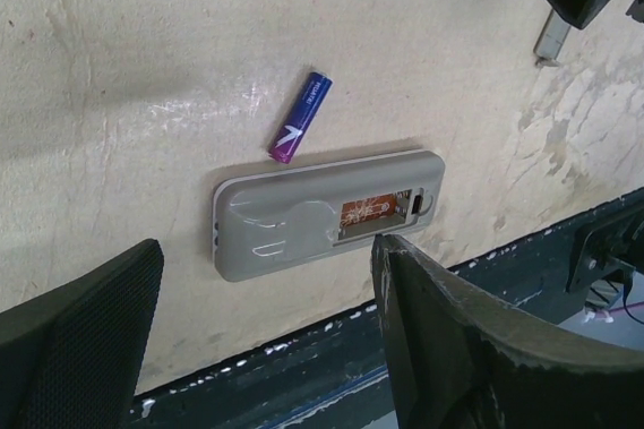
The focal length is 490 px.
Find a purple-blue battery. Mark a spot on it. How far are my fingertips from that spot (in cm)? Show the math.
Where the fingertips would meet: at (273, 241), depth ~ 14.8 cm
Purple-blue battery: at (303, 111), depth ~ 21.6 cm
Ahead = object depth - fingertip depth = 21.6 - 14.8 = 6.8 cm
Right of the fingertips ~ 1.0 cm
Down from the fingertips ~ -4.6 cm
Total distance = sqrt(ahead**2 + right**2 + down**2) = sqrt(6.8**2 + 1.0**2 + (-4.6)**2) = 8.3 cm
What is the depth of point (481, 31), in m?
0.27
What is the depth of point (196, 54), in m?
0.19
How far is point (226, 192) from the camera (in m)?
0.21
